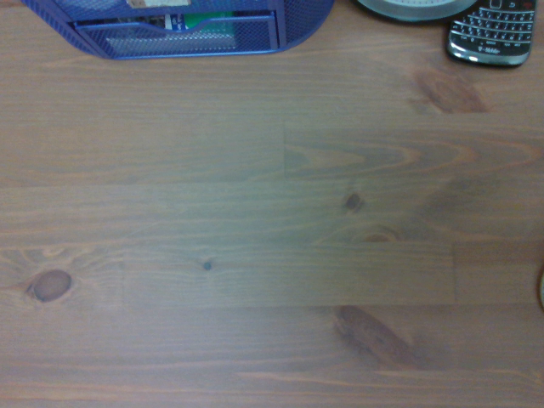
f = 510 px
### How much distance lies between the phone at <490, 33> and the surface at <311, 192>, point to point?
The distance is about 16.4 centimetres.

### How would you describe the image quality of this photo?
The image is somewhat soft and grainy, with muted colours.

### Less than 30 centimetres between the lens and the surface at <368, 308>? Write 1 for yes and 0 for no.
0

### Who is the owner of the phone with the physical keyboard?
The photo cannot show that.

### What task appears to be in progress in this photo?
No task is evident, as the view shows mostly an empty wooden surface with a few items at its edges.

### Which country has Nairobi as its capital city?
Nairobi is the capital city of Kenya.

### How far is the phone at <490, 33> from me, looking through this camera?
35.7 centimetres.

